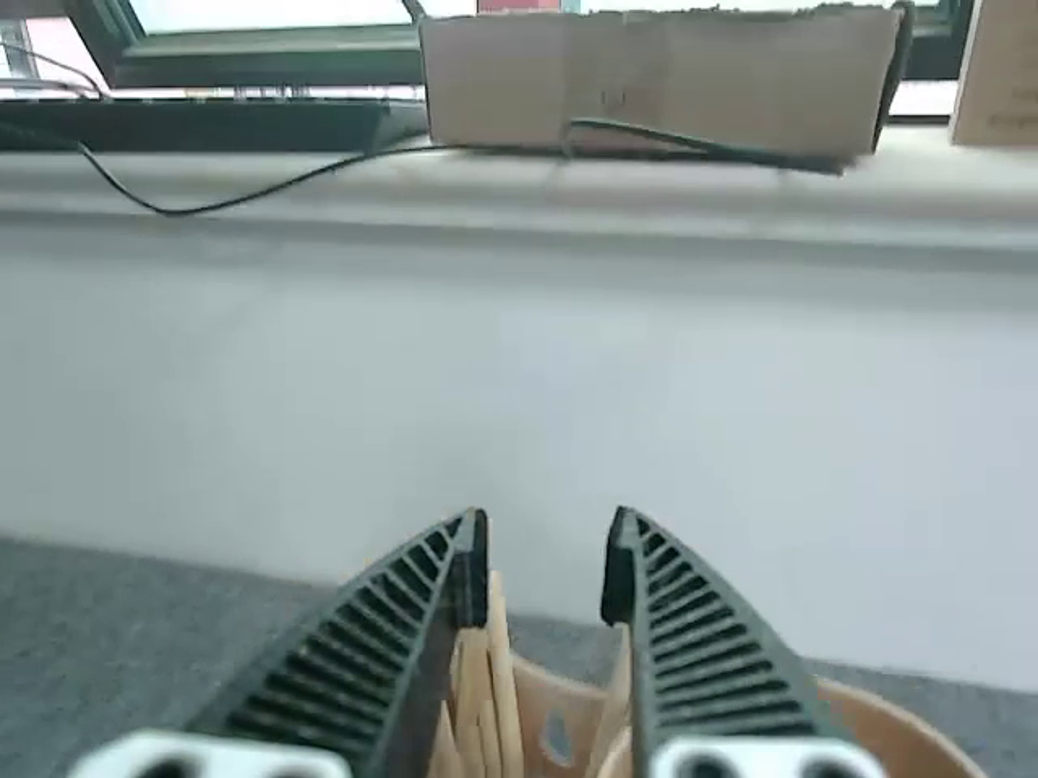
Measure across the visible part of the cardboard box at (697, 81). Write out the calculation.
Real span: about 17.3 cm
Opposite edges: (425, 81), (897, 81)
Apparent span = 897 - 425 = 472 px
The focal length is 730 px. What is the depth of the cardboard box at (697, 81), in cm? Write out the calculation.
Depth = focal length * real span / apparent span = 730 * 17.3 / 472 = 26.8 cm
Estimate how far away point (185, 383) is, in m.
0.42
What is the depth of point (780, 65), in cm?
25.2
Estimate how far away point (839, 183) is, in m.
0.26
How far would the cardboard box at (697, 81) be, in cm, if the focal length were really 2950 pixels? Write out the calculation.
Depth = focal length * real span / apparent span = 2950 * 17.3 / 472 = 108.1 cm
